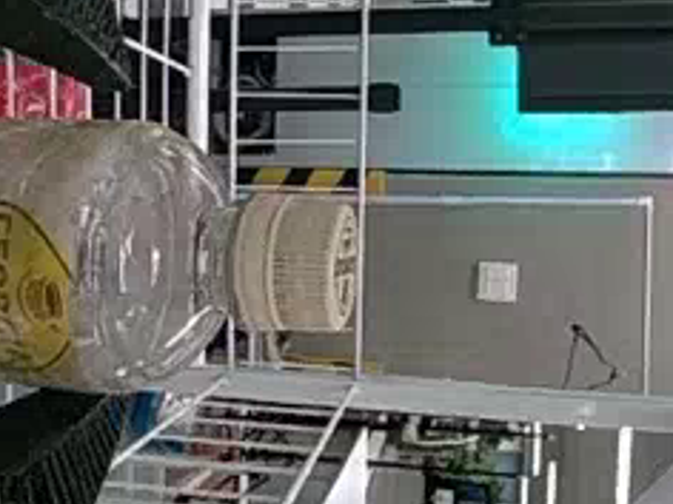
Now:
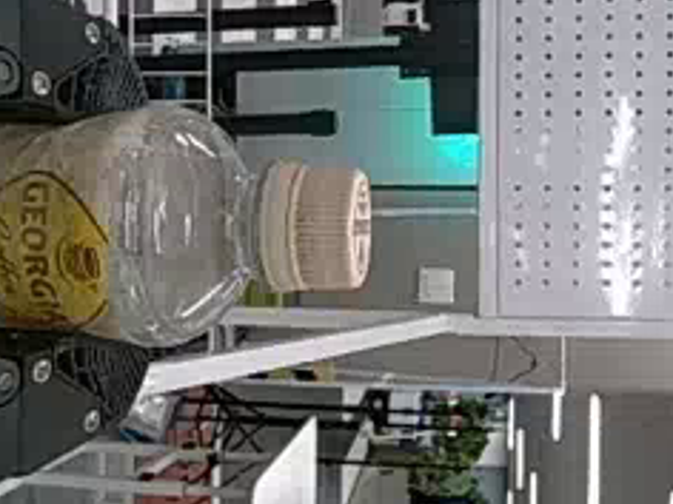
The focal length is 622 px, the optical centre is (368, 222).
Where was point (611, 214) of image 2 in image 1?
out of view
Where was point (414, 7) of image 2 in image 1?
out of view
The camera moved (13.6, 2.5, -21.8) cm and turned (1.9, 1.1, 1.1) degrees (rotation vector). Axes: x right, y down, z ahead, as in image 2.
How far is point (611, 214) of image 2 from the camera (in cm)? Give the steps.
In image 1: out of view, so can't triangulate
Estimated depth ≈ 52.2 cm
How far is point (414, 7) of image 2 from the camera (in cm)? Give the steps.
In image 1: out of view, so can't triangulate
Estimated depth ≈ 859.8 cm
